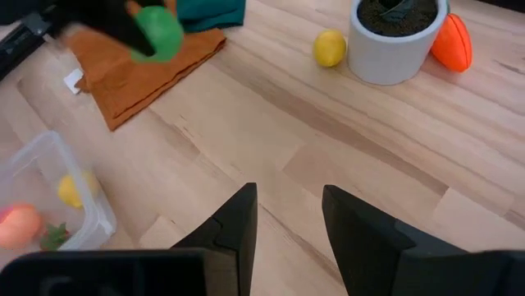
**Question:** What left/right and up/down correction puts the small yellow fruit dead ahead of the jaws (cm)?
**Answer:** 7.7 cm right, 5.9 cm up.

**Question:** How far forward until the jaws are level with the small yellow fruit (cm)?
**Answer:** 26.2 cm.

